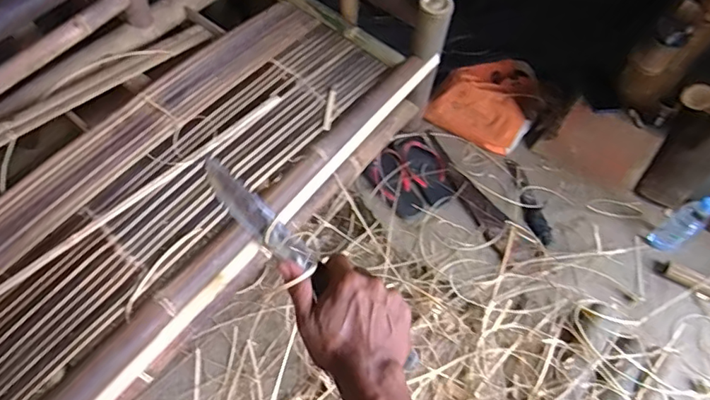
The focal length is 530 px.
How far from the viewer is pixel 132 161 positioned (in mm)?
1146

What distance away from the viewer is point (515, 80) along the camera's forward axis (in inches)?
61.72

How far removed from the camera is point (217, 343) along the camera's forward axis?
1301 millimetres

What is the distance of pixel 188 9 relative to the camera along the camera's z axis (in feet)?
4.485

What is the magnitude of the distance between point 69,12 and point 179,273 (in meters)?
0.638

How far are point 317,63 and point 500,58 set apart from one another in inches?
22.60

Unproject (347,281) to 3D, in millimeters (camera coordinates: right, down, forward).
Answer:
(-6, 74, 486)

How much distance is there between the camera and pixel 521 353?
4.262 feet

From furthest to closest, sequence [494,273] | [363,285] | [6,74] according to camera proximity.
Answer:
[494,273] → [6,74] → [363,285]

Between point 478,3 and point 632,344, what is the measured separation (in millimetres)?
988

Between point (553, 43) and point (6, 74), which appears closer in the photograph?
point (6, 74)

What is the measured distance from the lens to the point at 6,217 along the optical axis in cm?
106.8

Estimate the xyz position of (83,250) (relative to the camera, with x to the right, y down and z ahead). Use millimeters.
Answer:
(-528, 98, 1037)

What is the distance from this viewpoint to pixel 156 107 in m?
1.204

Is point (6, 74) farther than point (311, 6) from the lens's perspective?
No

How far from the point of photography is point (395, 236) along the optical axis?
141.4 cm

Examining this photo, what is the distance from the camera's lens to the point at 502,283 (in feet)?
4.539

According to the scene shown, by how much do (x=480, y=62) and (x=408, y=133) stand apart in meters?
0.308

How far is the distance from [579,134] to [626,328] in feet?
1.624

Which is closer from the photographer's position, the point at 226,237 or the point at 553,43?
the point at 226,237

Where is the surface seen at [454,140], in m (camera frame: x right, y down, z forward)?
(0.283, -0.168, 1.520)

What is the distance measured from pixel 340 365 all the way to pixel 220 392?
2.923ft

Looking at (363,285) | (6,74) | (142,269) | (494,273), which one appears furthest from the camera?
(494,273)
